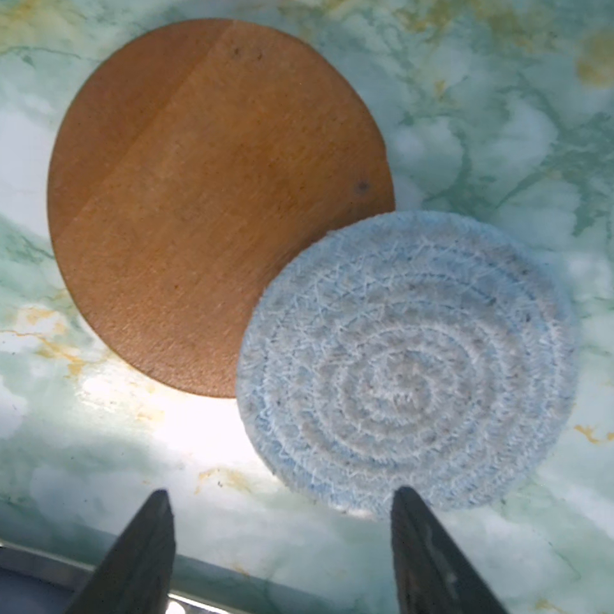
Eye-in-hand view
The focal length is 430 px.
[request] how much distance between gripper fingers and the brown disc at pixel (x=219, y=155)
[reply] Approx. 0.090 m.
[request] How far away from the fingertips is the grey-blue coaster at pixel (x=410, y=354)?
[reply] Approx. 0.062 m.
